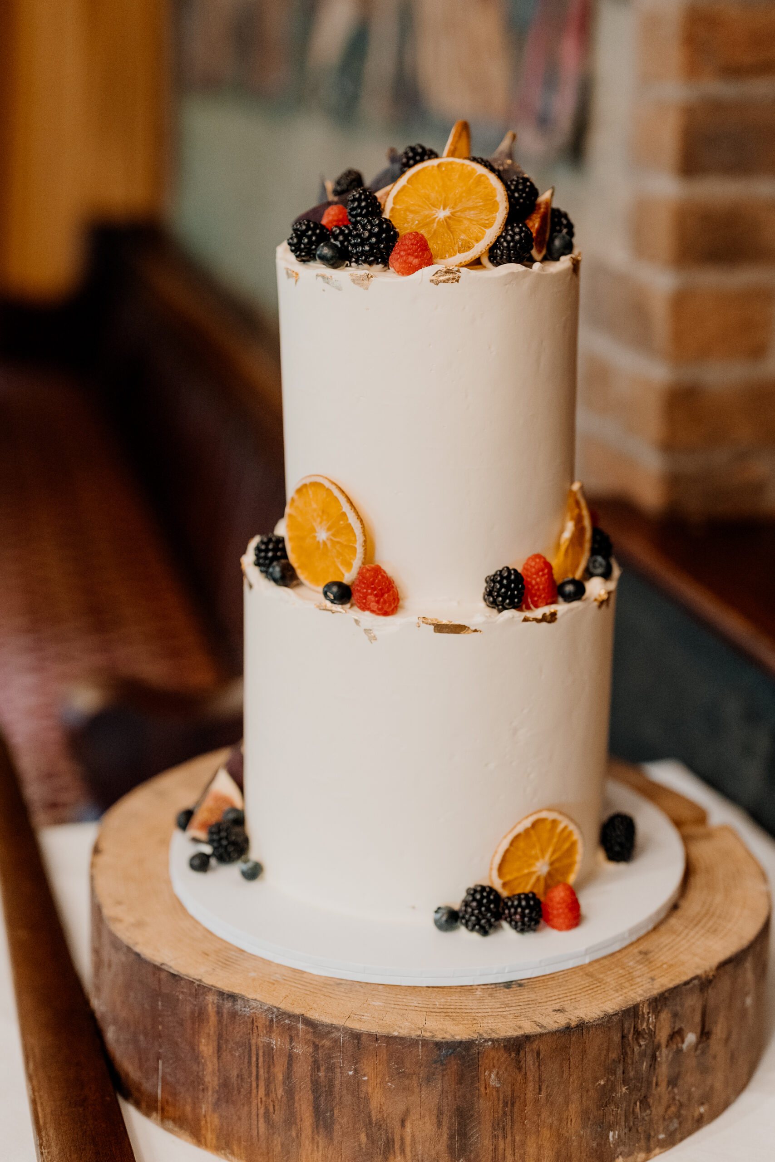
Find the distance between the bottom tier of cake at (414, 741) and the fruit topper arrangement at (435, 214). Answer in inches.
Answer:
10.5 inches
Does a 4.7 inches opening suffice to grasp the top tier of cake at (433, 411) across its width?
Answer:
no
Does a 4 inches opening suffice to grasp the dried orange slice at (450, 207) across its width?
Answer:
yes
